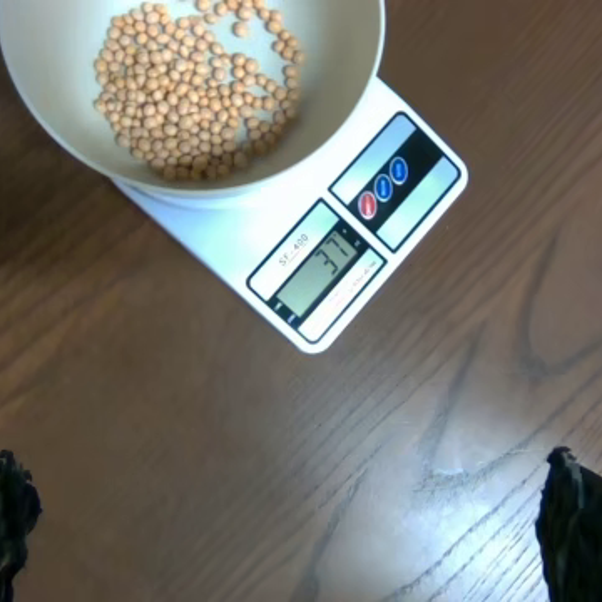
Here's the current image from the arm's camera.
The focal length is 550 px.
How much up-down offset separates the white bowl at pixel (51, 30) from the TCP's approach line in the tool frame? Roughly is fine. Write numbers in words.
Up by eight centimetres.

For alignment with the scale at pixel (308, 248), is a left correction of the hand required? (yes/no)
No.

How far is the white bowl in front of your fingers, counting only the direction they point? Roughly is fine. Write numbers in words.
Twenty-one centimetres.

